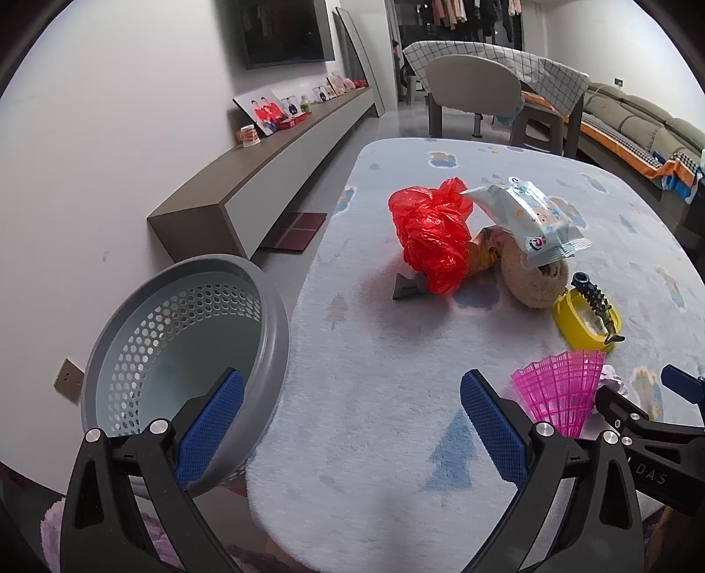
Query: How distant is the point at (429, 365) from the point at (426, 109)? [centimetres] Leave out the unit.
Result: 376.7
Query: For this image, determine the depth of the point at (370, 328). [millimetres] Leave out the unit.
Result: 212
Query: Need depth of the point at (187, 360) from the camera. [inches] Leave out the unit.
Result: 13.4
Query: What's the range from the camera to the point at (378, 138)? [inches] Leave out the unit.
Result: 77.7
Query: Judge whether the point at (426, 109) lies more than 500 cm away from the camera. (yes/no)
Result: no
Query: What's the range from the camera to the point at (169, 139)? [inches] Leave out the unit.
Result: 24.8
